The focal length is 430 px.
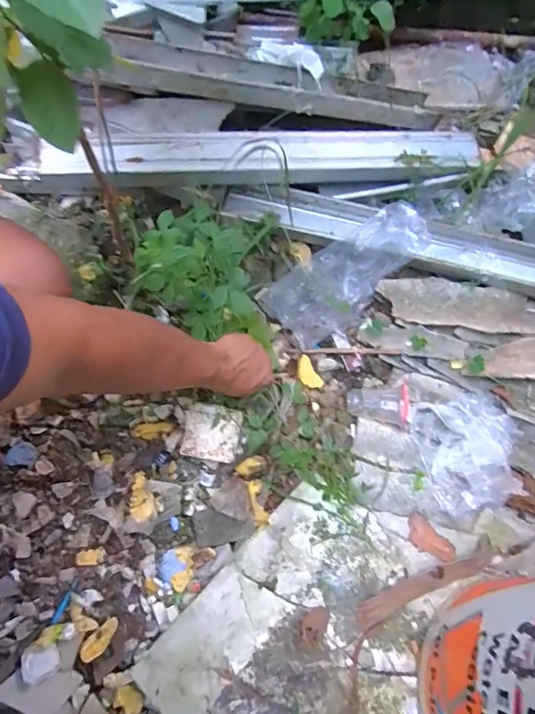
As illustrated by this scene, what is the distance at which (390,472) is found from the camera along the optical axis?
2.080 feet

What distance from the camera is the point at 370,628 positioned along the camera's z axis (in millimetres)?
567

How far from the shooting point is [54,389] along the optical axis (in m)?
0.305

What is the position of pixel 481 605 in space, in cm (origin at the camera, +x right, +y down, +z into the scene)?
(24.3, 28.1, 48.9)

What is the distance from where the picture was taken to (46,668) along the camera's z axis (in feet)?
1.641

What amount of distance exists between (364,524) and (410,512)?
0.220ft

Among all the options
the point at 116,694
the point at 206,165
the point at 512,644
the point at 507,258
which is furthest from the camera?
the point at 507,258

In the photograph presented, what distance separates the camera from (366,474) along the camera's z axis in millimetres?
625

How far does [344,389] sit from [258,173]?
364mm

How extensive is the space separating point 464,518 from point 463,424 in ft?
0.434

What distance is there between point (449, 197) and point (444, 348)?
27.8 cm

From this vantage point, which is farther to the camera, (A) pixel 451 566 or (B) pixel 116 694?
(A) pixel 451 566

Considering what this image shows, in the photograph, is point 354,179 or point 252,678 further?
point 354,179

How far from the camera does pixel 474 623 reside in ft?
1.544

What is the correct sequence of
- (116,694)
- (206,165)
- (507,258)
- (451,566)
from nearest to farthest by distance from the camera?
1. (116,694)
2. (451,566)
3. (206,165)
4. (507,258)

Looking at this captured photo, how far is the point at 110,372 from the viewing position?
33.0 centimetres

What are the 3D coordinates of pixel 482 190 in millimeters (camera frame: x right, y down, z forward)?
(380, -295, 764)

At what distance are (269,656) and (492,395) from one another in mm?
488

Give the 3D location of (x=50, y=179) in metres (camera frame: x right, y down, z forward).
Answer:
(-0.313, -0.256, 0.624)

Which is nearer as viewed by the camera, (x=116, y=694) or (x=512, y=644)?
(x=512, y=644)

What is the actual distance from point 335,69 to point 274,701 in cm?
96.5

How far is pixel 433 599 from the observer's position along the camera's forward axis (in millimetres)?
581

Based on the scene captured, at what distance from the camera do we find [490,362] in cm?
67.8
